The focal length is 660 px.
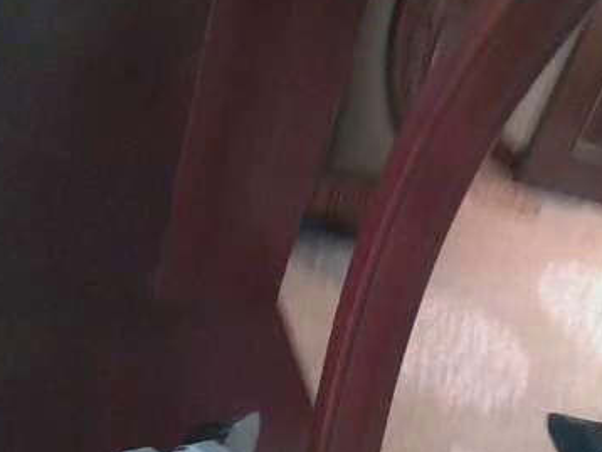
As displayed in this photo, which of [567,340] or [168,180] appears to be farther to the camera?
[567,340]

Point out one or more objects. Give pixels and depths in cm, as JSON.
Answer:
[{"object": "curved table leg", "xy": [433, 190], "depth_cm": 50.7}]

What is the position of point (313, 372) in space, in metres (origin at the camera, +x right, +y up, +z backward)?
(0.020, -0.220, -0.976)

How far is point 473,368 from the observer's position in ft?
3.625

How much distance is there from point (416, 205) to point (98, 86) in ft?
1.453

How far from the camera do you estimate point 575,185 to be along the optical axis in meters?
2.004

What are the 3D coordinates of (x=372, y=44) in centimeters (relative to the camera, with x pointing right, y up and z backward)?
(12.3, 30.4, -112.0)

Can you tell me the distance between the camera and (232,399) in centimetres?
80.5

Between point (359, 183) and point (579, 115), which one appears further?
point (579, 115)

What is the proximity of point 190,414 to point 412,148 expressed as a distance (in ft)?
1.456

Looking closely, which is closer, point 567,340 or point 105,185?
point 105,185

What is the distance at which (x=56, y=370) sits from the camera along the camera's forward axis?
2.536ft

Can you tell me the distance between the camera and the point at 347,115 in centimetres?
118.0

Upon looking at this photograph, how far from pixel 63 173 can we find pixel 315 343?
17.81 inches

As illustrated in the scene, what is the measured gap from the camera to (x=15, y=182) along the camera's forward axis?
2.672 feet

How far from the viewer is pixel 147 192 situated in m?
0.862

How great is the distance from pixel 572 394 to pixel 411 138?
0.829 metres

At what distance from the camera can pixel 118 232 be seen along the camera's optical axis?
0.877m
